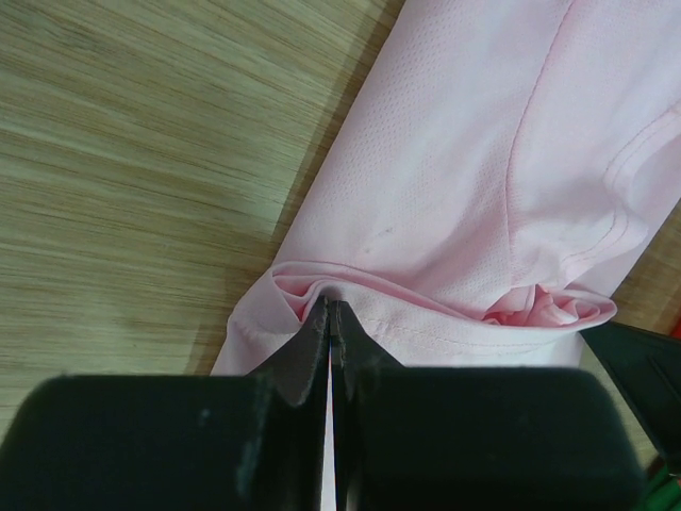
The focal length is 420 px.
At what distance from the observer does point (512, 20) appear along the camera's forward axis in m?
0.137

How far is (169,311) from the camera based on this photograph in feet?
0.422

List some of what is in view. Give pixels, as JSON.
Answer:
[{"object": "pinched hem", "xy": [353, 300]}]

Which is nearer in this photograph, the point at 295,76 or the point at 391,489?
the point at 391,489

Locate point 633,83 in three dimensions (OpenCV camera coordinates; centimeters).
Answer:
(12.5, -7.4, 17.6)

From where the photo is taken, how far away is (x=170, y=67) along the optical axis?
103mm

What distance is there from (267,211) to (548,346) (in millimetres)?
199

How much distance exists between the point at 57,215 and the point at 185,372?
6.4cm

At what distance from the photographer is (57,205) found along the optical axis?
10.3 cm

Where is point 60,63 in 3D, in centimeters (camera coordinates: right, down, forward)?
(-6.3, -4.3, 9.2)

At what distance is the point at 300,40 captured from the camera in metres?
0.115

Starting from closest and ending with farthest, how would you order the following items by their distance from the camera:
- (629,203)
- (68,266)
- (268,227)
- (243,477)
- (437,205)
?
(243,477) < (68,266) < (268,227) < (437,205) < (629,203)

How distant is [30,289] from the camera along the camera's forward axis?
0.108 m

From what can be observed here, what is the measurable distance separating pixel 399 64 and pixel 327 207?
1.92 inches

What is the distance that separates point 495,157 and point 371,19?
70mm

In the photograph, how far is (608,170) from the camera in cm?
19.4

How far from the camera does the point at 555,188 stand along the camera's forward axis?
179mm

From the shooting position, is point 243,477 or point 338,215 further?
point 338,215
